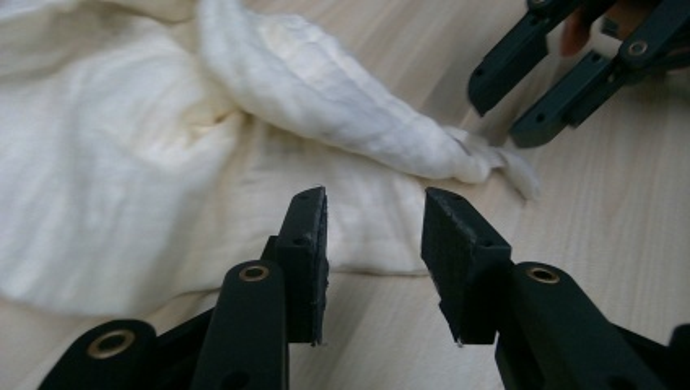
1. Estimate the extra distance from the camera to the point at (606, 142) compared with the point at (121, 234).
5.9cm
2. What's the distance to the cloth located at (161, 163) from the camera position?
15.2cm
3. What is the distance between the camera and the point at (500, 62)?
14.6cm
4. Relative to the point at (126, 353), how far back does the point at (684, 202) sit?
12.6cm
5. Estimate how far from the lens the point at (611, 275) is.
15.2cm
